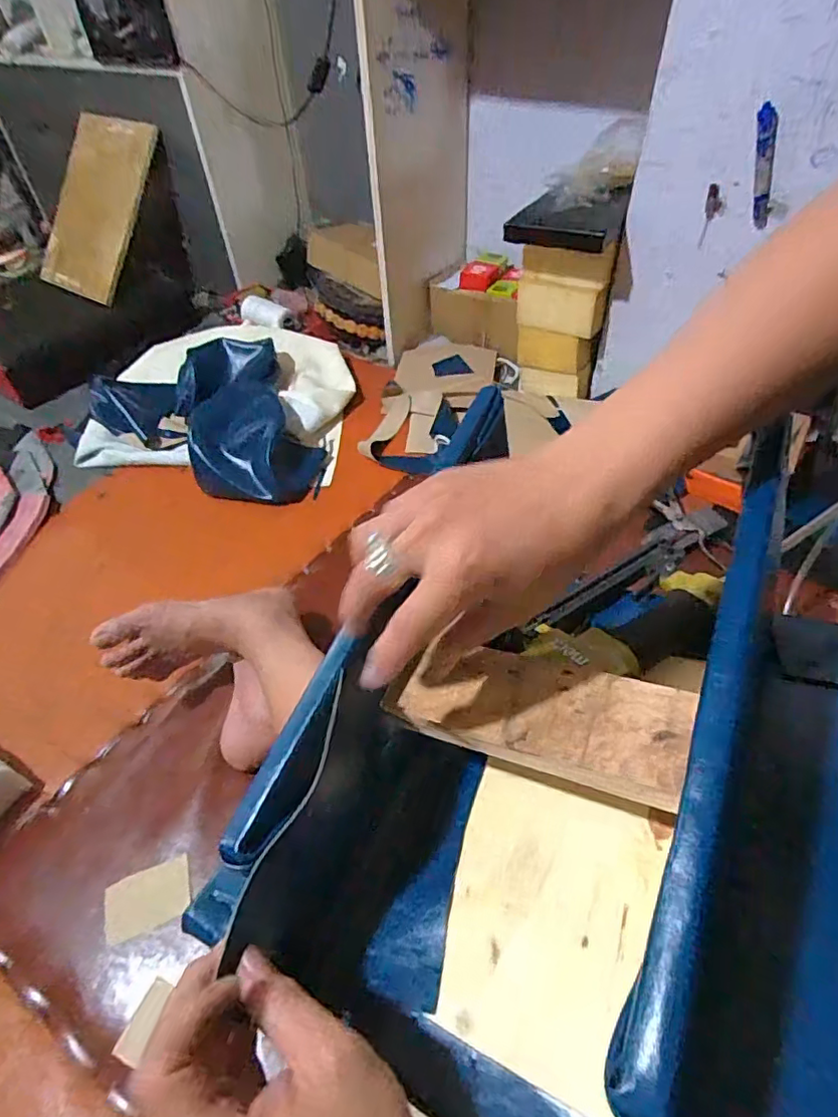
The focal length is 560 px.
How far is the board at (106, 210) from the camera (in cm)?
126.6
